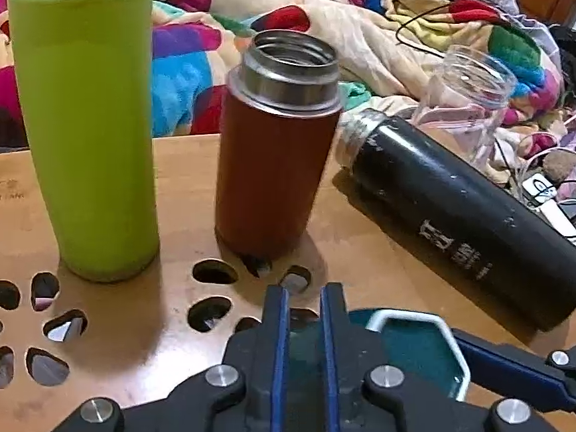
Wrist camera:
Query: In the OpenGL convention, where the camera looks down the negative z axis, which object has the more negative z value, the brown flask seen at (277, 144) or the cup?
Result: The brown flask
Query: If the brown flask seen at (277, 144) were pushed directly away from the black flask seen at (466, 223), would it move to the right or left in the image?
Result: Left
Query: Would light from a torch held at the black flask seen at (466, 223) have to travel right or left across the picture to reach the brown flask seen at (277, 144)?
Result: Left
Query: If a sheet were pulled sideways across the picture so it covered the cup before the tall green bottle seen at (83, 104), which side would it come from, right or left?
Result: Right
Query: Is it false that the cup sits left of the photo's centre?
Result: Yes
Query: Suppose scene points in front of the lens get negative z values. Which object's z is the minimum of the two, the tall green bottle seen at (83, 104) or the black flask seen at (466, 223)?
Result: The black flask
